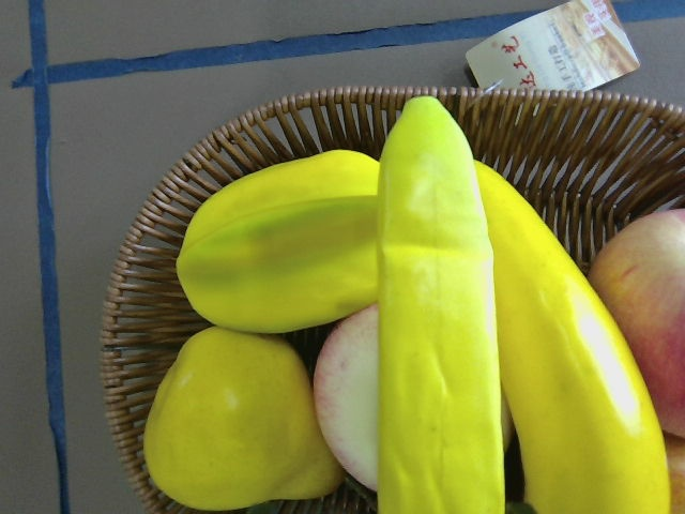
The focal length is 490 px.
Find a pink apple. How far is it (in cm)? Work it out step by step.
Location: (346, 374)
Opposite edges: (345, 468), (346, 318)
Apparent size = √((346 - 345)² + (468 - 318)²) = 150 px
True size ≈ 5.5 cm
Depth = focal length × true size / apparent size = 490 × 5.5 / 150 = 18.0 cm
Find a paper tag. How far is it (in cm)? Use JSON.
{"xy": [574, 45], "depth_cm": 23.0}
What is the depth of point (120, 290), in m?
0.22
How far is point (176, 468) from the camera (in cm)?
18.6
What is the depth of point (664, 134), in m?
0.20
